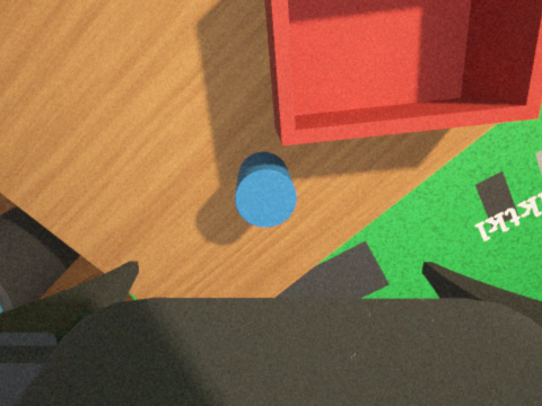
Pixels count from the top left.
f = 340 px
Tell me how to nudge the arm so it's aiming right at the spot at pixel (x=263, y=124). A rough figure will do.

left 0 cm, up 4 cm

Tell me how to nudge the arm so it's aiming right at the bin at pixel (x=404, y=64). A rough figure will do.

right 9 cm, up 8 cm

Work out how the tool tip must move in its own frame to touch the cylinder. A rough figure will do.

left 0 cm, up 0 cm, forward 9 cm

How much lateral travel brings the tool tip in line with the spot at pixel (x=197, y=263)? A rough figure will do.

left 6 cm

